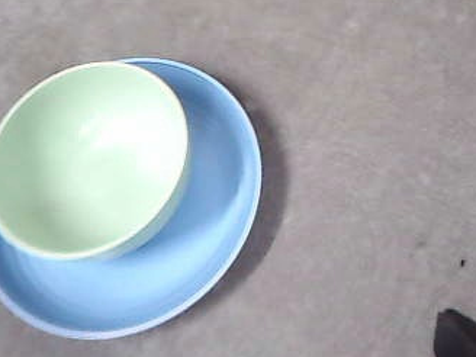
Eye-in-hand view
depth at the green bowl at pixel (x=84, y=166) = 44.9 cm
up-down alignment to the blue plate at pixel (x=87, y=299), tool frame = down: 15.1 cm
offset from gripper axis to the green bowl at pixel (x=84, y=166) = left: 7.5 cm, down: 8.4 cm
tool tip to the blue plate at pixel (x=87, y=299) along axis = 25.3 cm
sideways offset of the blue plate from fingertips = left: 6.8 cm
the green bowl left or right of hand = left
